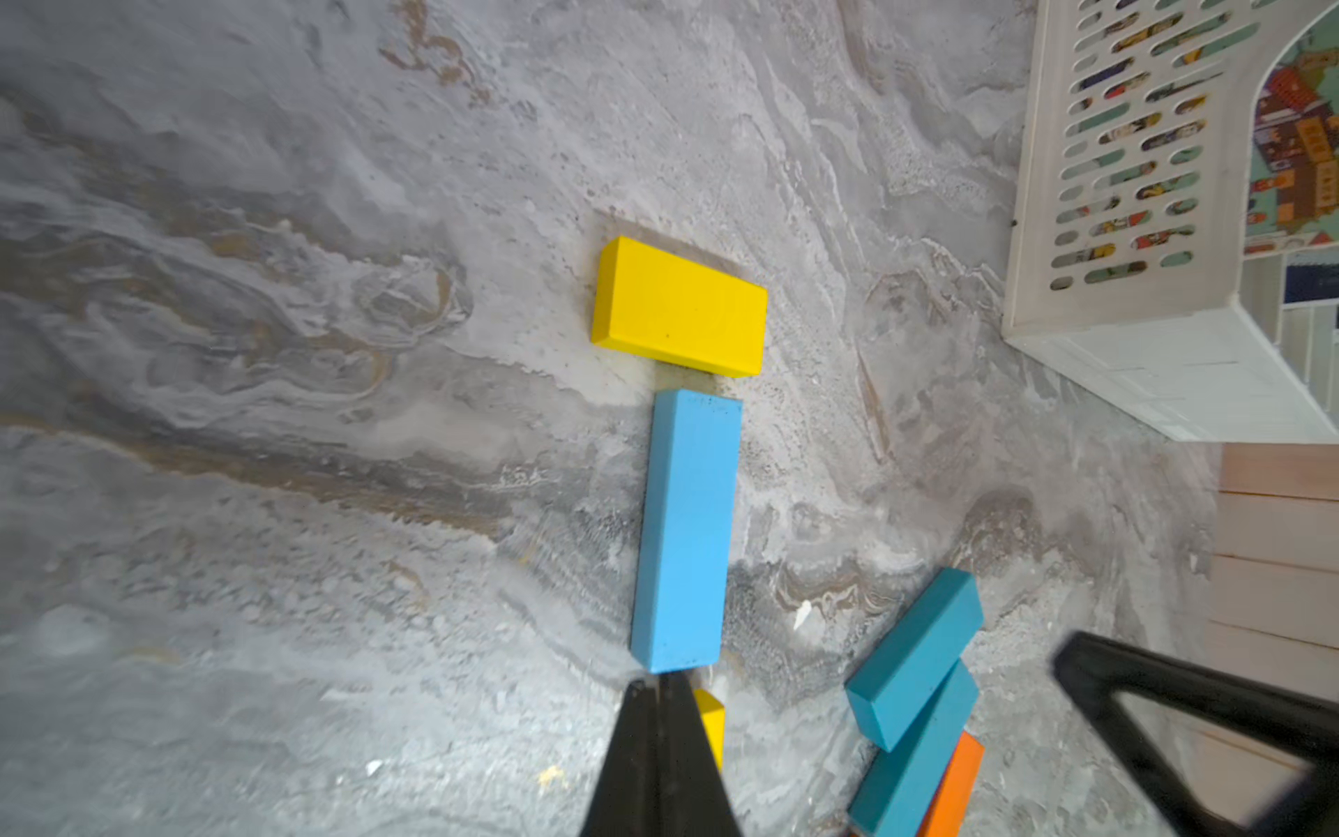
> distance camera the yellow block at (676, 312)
14.9cm.
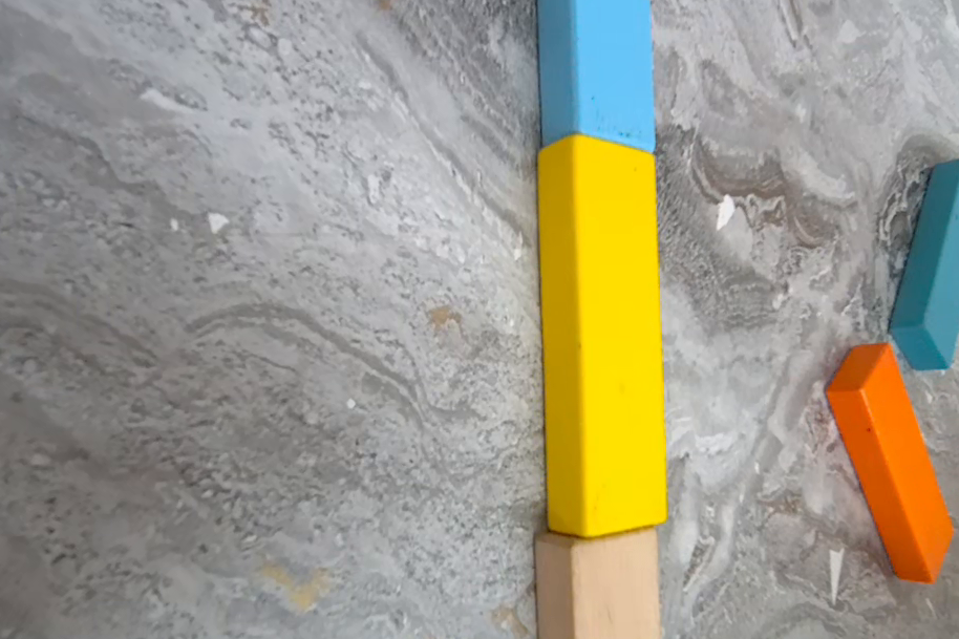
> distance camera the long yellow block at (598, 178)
17.0cm.
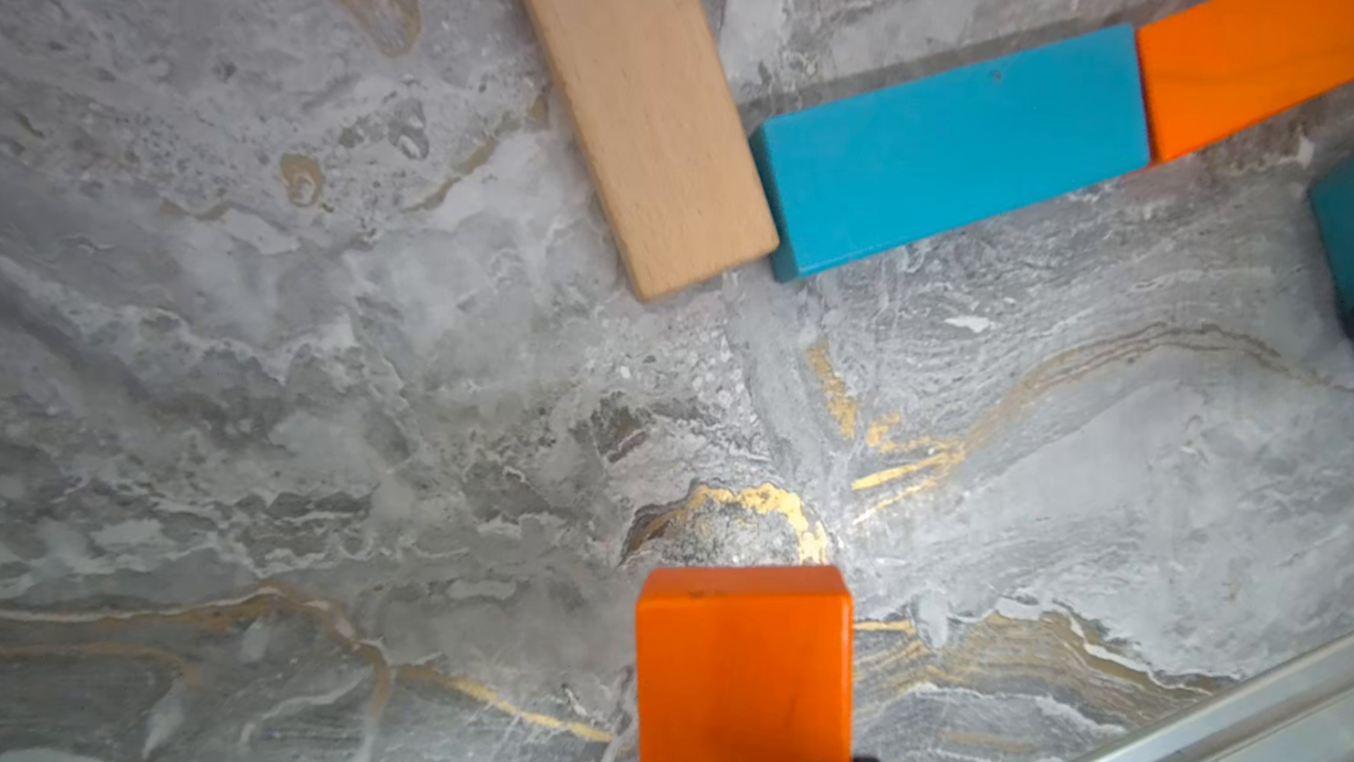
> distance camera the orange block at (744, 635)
8.0cm.
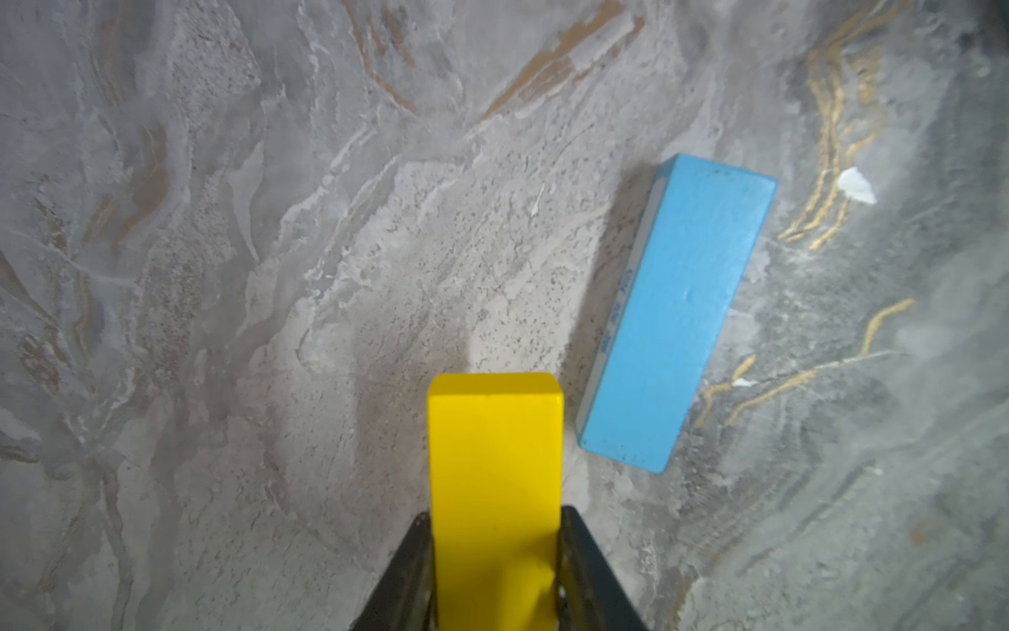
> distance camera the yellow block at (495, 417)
7.4cm.
